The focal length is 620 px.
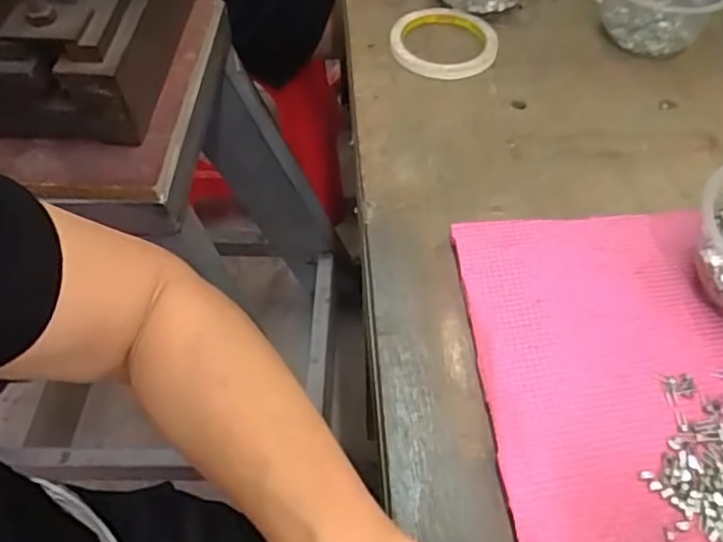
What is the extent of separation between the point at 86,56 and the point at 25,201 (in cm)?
24.9

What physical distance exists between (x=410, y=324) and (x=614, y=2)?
38.4 cm

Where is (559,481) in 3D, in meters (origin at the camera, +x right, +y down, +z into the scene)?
(0.102, 0.106, 0.325)

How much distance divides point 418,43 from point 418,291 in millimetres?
267

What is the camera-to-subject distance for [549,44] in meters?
0.562

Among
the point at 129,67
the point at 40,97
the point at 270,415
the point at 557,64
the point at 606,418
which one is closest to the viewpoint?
the point at 270,415

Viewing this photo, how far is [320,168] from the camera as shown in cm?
138.5

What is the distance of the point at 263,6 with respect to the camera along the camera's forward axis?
3.572 feet

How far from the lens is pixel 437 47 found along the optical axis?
54.5 centimetres

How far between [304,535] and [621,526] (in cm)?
16.1

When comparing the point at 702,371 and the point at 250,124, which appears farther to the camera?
the point at 250,124

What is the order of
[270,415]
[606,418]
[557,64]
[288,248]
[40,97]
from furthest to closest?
[288,248] > [557,64] > [40,97] > [606,418] > [270,415]

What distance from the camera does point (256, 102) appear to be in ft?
2.554

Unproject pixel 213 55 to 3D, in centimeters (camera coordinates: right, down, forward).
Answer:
(-15.7, -23.1, 64.2)

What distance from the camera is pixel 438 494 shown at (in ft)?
1.096

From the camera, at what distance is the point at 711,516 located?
310 millimetres

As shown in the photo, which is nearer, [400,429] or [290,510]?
[290,510]

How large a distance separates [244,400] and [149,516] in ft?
0.827

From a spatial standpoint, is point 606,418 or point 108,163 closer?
point 606,418

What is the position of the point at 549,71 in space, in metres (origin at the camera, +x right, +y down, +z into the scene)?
(0.172, -0.183, 0.539)

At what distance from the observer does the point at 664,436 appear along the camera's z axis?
0.335 meters

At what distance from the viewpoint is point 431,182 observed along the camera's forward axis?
0.459m

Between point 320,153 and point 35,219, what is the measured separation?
112.8 centimetres
